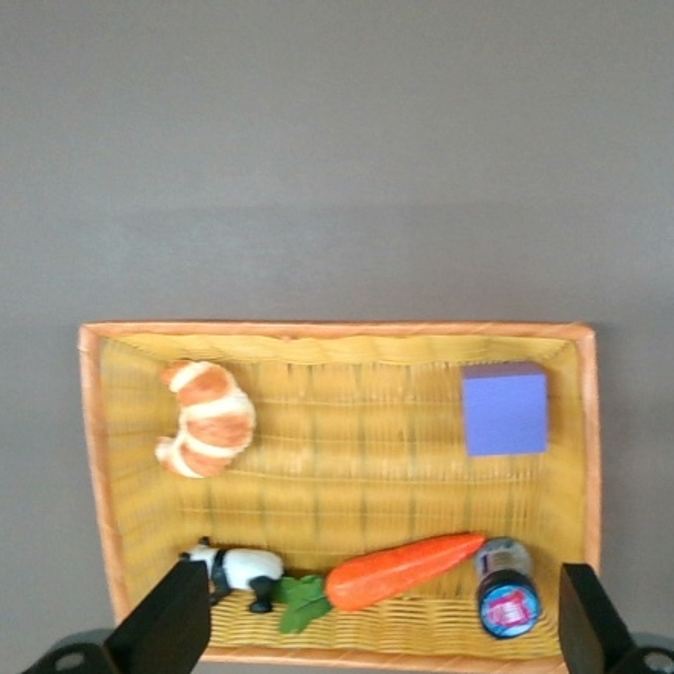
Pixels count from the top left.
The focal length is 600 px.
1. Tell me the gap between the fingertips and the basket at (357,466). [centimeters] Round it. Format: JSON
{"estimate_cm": 36}
